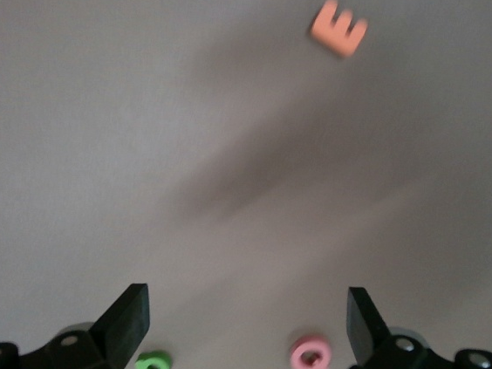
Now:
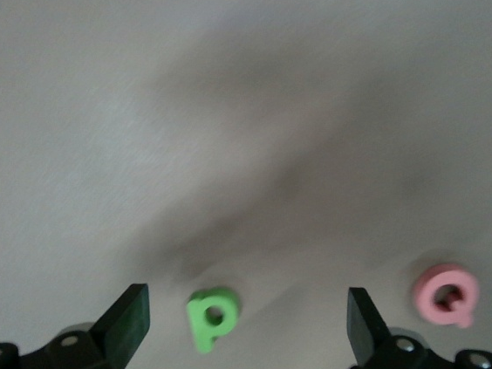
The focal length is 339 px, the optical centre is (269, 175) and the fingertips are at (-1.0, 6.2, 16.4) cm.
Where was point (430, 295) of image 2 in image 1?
[298, 357]
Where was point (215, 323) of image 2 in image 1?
out of view
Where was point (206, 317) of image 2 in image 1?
out of view
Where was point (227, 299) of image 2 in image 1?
[162, 360]
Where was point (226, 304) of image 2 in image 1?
[161, 363]
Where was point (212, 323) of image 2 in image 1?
out of view
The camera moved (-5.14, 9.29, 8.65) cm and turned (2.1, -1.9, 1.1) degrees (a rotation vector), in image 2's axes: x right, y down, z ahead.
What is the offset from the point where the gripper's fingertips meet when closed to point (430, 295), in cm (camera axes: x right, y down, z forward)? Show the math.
In image 1: (298, 357)
Lens distortion: small
Without the rotation = (298, 357) rotated by (-2.1, 1.9, -1.1) degrees = (314, 373)
Parallax in x = 314 − 430 = -116 px
Pixels from centre = 314 − 269 = 45 px
Depth = (focal length × move right − pixels from centre × move ahead) ÷ parallax = (339 × (-5.14) − 45 × 8.65) ÷ (-116) = (-1742.46 − 389.25) ÷ (-116) = -2131.71 ÷ (-116) = 18.4 cm
Right of the camera = (x − centre x) × depth ÷ focal length = (430 − 269) × 18.4 ÷ 339 = 8.7 cm
Down from the camera = (y − centre y) × depth ÷ focal length = (295 − 175) × 18.4 ÷ 339 = 6.5 cm
From the fingertips = (right, down, depth) − fingertips = (8.7, 6.5, 18.4) − (-1.0, 6.2, 16.4) = (9.7, 0.3, 2.0) cm
Between the fingers? no
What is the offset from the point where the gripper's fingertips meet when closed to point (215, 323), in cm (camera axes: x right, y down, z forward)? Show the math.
In image 1: out of view, so can't triangulate
Depth ≈ 17.9 cm
Right of the camera = (x − centre x) × depth ÷ focal length = (215 − 269) × 17.9 ÷ 339 = -2.9 cm
Down from the camera = (y − centre y) × depth ÷ focal length = (323 − 175) × 17.9 ÷ 339 = 7.8 cm
From the fingertips = (right, down, depth) − fingertips = (-2.9, 7.8, 17.9) − (-1.0, 6.2, 16.4) = (-1.9, 1.6, 1.5) cm
Between the fingers? maybe
